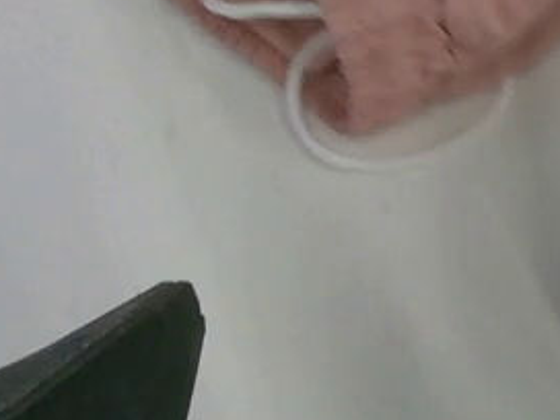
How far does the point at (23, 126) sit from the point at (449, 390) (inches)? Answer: About 7.6 inches.
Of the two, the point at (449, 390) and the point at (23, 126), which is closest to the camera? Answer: The point at (449, 390).
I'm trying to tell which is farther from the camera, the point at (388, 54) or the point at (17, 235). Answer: The point at (17, 235).
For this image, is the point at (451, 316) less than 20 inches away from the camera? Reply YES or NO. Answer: YES.
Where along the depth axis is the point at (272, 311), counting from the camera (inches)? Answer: About 12.5 inches.
